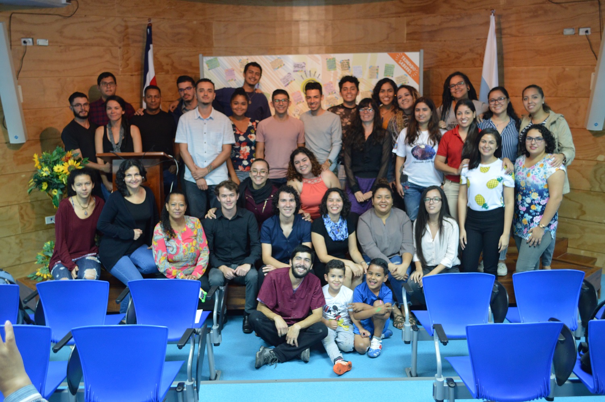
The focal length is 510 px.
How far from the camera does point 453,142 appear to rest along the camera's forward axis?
4289 millimetres

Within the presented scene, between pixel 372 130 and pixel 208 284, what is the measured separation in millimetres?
1989

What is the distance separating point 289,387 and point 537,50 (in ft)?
14.7

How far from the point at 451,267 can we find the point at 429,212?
1.60 feet

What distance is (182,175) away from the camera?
5.20 metres

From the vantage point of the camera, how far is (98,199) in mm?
4367

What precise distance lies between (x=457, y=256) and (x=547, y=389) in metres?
1.87

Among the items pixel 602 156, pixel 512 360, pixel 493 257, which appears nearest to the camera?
pixel 512 360

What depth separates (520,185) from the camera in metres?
4.09

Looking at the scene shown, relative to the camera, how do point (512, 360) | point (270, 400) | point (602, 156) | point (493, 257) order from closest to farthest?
point (512, 360) < point (270, 400) < point (493, 257) < point (602, 156)

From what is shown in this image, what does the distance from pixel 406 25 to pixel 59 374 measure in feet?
17.8

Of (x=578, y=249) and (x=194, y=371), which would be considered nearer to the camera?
(x=194, y=371)

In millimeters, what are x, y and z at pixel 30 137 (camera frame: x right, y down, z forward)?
(-2801, -655, 5293)

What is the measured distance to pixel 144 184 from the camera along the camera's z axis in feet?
14.7

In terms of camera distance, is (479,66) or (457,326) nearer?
(457,326)

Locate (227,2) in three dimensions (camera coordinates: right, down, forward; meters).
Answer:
(-0.94, -2.50, 6.46)

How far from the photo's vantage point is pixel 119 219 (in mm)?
4176

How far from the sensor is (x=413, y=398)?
3.02 metres

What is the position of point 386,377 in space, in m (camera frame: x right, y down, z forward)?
(0.55, 1.16, 3.39)

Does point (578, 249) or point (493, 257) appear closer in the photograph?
point (493, 257)

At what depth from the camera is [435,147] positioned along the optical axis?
4465mm

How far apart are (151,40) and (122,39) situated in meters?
0.32

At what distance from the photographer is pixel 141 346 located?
239 centimetres
